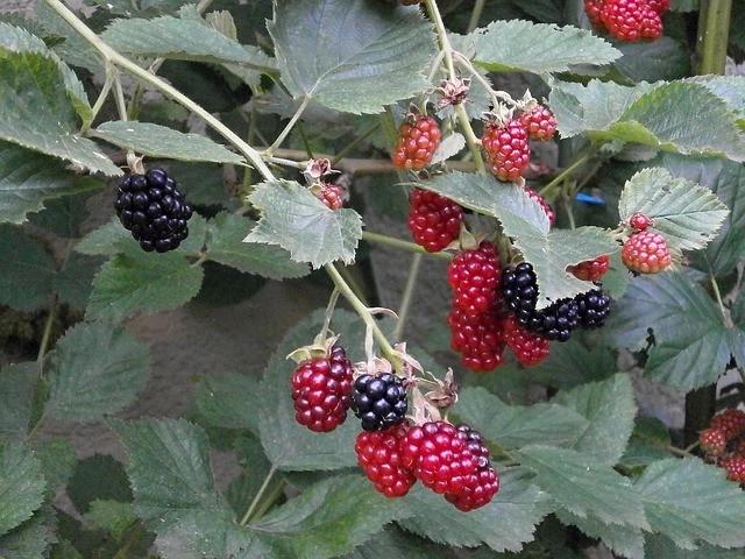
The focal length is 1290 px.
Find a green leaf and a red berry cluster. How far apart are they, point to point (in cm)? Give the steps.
Green leaf: pixel (529, 230), depth ≈ 35.4 cm
Red berry cluster: pixel (430, 462), depth ≈ 33.3 cm
Offset in the image plane ≈ 6.7 cm
Depth offset = 35.4 - 33.3 = 2.1 cm
Total distance = √(offset in the image plane² + depth offset²) = √(6.7² + 2.1²) = 7.0 cm
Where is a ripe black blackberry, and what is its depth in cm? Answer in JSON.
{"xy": [153, 210], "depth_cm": 35.8}
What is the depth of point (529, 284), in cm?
35.9
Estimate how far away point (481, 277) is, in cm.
36.7
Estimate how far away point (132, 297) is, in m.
0.464
